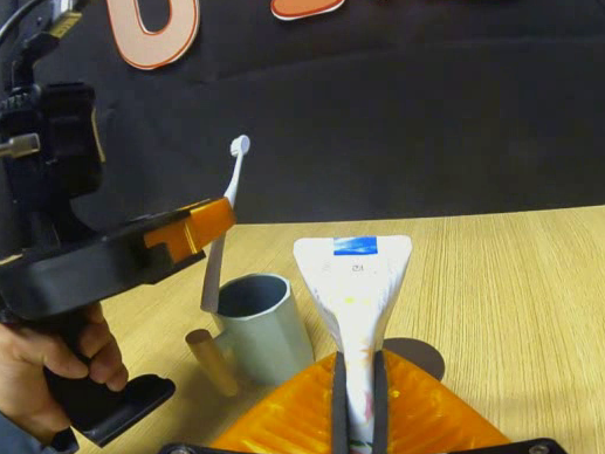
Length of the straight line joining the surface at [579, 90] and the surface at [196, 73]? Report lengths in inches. About 23 in.
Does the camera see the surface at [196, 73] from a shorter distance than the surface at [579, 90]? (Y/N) N.
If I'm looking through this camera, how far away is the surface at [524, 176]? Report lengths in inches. About 18 in.
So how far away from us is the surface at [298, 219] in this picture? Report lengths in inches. About 26 in.
